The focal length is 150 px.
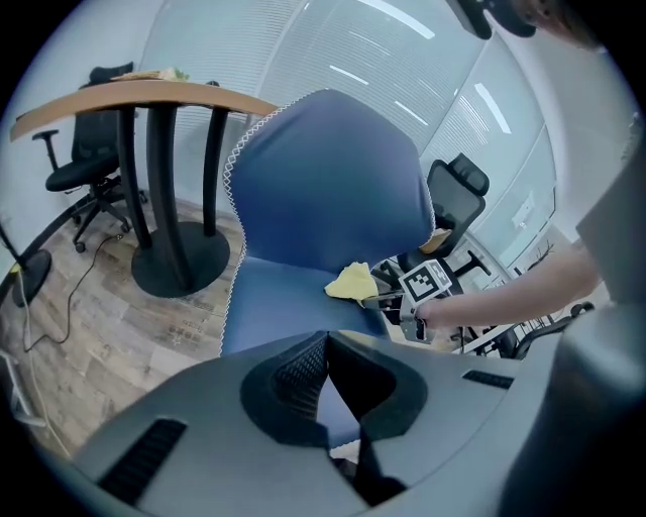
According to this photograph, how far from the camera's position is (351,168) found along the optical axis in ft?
0.85

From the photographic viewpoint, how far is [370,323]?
1.192 ft

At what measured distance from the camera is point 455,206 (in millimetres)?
826

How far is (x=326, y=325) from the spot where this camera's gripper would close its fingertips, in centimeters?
22.7

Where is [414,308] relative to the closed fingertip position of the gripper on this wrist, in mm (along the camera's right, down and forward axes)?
(166, 44, 150)

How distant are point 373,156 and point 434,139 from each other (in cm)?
96.6

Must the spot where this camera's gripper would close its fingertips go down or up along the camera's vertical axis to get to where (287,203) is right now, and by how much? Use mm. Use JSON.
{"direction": "up", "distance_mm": 152}

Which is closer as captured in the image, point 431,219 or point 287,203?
point 287,203

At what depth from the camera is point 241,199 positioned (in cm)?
22.3

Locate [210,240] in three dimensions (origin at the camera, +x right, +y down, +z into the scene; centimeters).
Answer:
(-69.0, -10.5, 80.0)

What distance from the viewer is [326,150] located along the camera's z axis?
23.2 cm

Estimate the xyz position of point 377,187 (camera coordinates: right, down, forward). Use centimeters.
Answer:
(11.1, -14.8, 29.1)

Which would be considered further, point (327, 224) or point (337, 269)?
point (337, 269)

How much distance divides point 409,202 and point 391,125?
0.18 metres

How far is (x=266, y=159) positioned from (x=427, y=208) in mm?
366

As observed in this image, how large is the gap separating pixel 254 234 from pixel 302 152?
18.3cm

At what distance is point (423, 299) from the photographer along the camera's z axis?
24.8 centimetres

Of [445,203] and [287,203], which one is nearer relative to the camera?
[287,203]

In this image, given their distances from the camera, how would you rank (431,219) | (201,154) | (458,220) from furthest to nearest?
(458,220) > (201,154) > (431,219)

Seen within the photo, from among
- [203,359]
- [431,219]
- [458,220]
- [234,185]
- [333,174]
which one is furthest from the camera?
[458,220]

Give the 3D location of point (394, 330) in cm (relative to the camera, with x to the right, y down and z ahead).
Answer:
(46.9, 48.6, 90.7)

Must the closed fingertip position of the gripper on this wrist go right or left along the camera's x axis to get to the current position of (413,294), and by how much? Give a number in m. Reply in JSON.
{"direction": "right", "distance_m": 0.163}

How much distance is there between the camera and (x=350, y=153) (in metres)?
0.25

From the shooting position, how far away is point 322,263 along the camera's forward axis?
1.280ft

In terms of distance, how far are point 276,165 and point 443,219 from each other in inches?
39.93

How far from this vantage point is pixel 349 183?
27.3 centimetres

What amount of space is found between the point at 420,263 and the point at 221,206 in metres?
1.37
